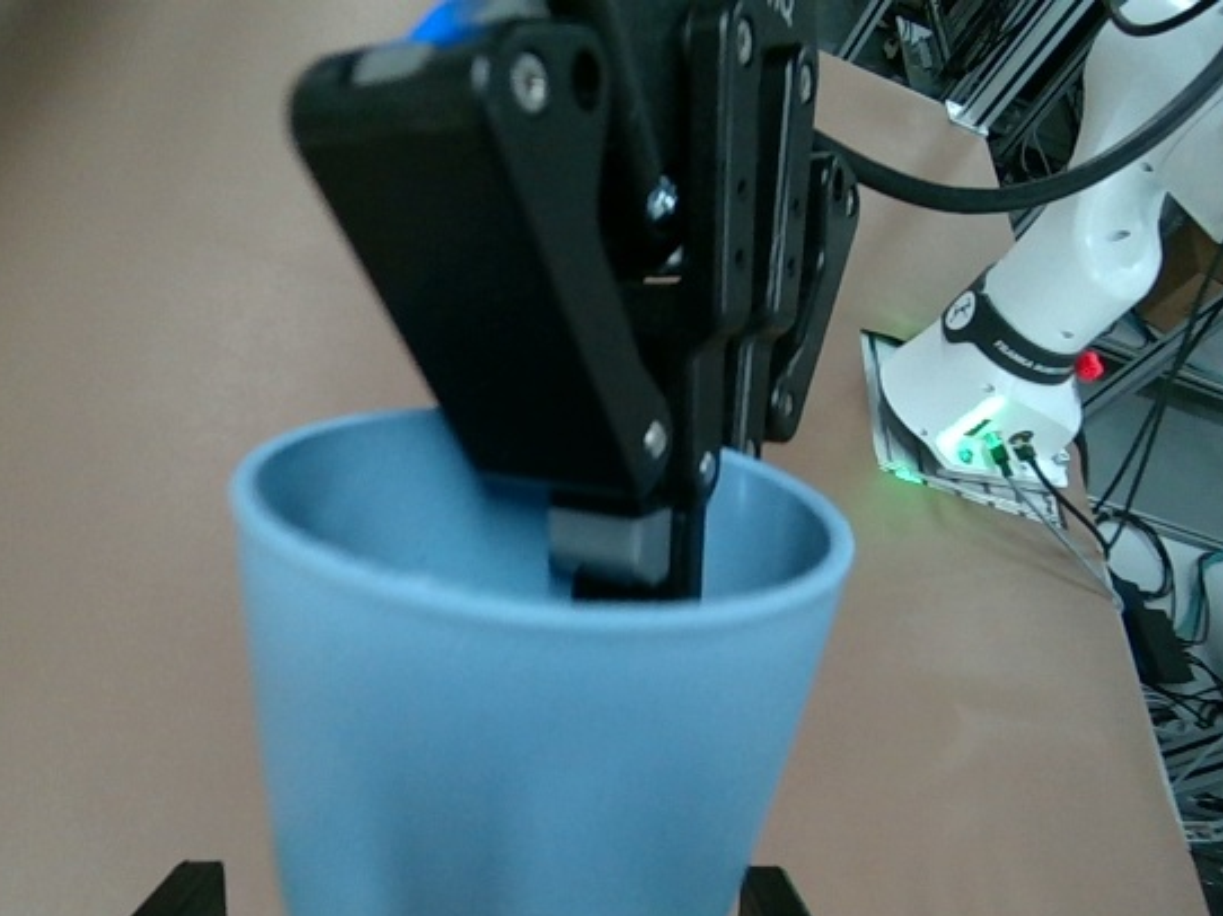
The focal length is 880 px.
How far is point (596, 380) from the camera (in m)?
0.147
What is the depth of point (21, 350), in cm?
62.3
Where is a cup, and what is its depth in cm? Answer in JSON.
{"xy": [522, 779], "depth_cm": 12.9}
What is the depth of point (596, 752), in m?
0.127
